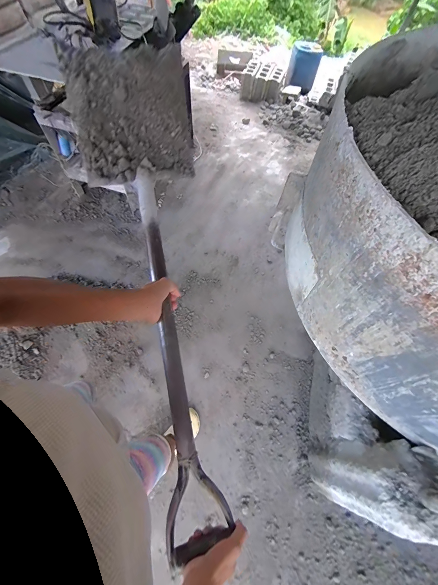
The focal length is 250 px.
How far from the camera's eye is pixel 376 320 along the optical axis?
1.732 ft

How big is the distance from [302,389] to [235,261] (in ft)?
2.789

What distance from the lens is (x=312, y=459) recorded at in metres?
1.086

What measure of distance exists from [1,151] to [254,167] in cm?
200.3

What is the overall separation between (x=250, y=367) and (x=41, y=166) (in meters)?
2.380

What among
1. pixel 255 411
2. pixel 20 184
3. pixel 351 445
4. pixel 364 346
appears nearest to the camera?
pixel 364 346

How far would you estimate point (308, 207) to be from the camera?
28.24 inches

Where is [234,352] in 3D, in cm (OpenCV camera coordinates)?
(8.4, 31.7, 131.4)

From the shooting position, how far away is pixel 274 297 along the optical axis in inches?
56.41

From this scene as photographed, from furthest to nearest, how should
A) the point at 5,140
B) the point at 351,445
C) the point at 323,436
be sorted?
the point at 5,140 → the point at 323,436 → the point at 351,445

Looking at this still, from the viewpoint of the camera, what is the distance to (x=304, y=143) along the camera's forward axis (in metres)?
2.403

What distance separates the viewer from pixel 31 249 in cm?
162.9

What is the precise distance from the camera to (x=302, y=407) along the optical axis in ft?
3.930

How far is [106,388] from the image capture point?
4.145 feet

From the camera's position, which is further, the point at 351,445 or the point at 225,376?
the point at 225,376

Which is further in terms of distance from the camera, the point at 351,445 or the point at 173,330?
the point at 351,445

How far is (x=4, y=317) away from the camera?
0.285m

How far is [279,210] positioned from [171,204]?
129.3 cm

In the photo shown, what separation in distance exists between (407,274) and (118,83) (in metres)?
0.618

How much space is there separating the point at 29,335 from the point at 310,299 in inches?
58.45

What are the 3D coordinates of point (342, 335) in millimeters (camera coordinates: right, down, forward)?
(327, 113, 656)

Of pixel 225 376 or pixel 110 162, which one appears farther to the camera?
pixel 225 376

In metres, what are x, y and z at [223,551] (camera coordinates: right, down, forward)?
(0.007, 0.413, 0.396)
